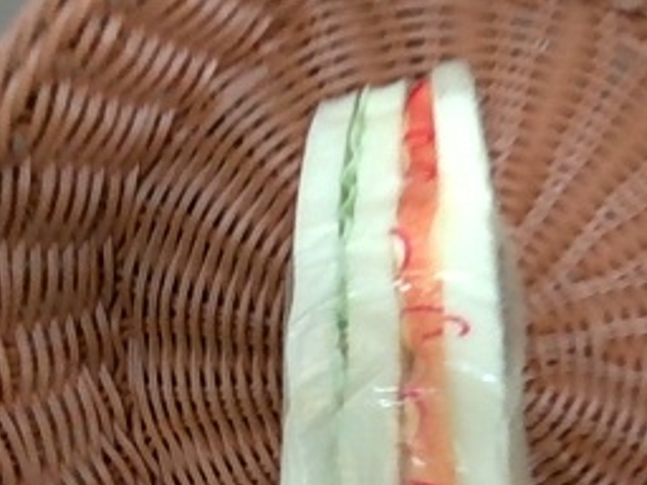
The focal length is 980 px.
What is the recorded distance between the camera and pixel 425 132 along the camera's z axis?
0.254 metres

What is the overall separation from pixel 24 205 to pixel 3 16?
7.6cm

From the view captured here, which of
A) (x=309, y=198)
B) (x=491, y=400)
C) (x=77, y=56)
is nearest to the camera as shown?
(x=491, y=400)

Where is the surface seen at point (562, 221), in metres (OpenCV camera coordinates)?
(0.072, -0.006, 0.291)

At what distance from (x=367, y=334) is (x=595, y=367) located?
105 mm

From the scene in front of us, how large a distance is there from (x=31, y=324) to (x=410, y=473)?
0.484ft

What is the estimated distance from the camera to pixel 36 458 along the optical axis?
0.299 metres

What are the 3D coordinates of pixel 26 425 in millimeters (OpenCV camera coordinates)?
(-87, 55, 298)

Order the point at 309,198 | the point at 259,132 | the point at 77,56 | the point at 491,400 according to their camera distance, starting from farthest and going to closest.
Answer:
the point at 259,132 → the point at 77,56 → the point at 309,198 → the point at 491,400

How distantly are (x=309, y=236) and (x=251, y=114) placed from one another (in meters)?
0.076

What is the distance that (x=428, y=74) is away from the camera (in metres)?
0.271

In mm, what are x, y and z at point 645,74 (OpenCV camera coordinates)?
(95, -50, 285)

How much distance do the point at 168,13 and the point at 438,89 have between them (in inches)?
3.07

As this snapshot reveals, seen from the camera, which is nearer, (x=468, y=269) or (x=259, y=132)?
(x=468, y=269)

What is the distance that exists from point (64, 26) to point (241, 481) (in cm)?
14.7

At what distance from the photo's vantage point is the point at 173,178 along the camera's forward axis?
31.4cm

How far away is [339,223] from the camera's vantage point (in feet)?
0.796

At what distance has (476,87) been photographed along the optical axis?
11.55 inches

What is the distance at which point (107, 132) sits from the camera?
29.7 cm

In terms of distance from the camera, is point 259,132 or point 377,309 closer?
point 377,309

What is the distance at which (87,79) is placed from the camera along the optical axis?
11.16 inches

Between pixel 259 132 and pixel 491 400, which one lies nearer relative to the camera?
pixel 491 400

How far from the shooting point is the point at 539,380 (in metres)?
0.296
